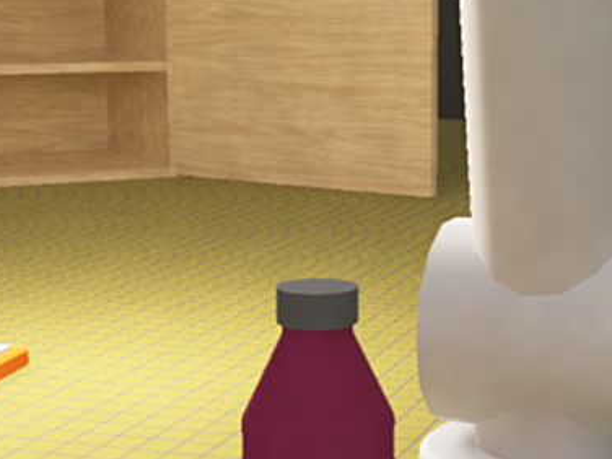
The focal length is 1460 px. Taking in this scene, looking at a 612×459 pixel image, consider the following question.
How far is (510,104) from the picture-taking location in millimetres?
668

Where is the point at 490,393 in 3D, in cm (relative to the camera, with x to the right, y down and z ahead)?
(9.1, 8.0, 71.1)

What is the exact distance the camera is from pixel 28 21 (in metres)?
2.375

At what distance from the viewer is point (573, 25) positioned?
0.650 m

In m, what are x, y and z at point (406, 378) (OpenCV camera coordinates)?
(0.070, 0.104, 1.021)

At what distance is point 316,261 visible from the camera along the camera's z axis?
1480 mm

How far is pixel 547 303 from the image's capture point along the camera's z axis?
2.268 ft

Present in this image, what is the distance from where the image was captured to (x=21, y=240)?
1626 mm

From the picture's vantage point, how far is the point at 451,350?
0.710m

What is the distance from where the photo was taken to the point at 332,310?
20.37 inches

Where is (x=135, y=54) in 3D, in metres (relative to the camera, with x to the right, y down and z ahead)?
(-0.261, -0.270, 2.287)

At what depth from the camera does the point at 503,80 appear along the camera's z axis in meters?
0.667
